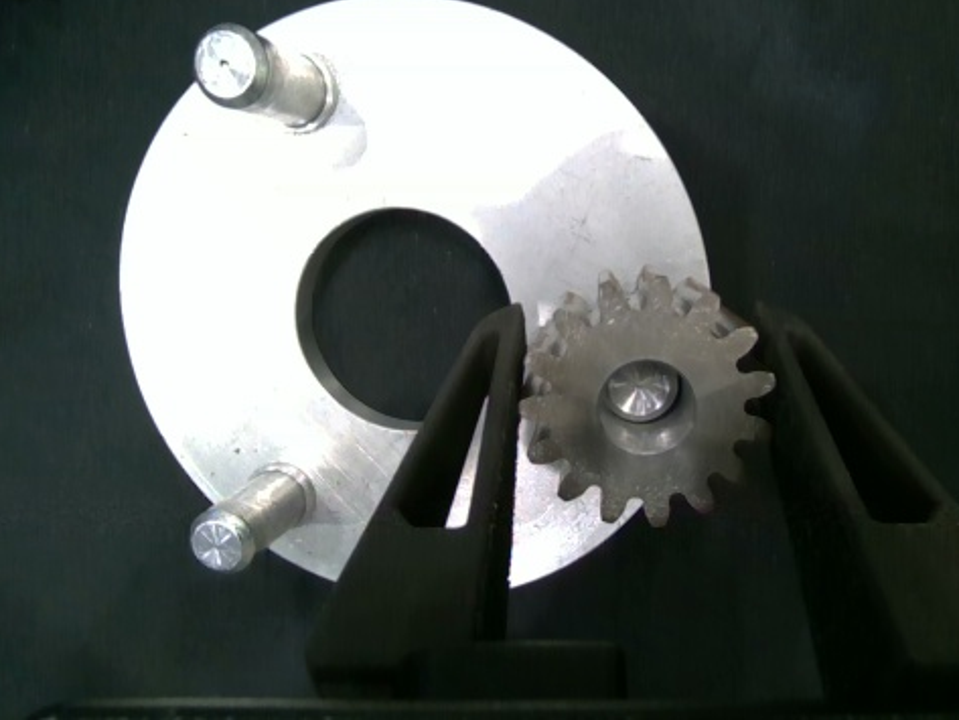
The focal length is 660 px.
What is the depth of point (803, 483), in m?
0.09
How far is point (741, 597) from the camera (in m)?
0.16
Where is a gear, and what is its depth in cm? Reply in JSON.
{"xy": [639, 386], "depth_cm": 11.0}
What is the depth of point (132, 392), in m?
0.17
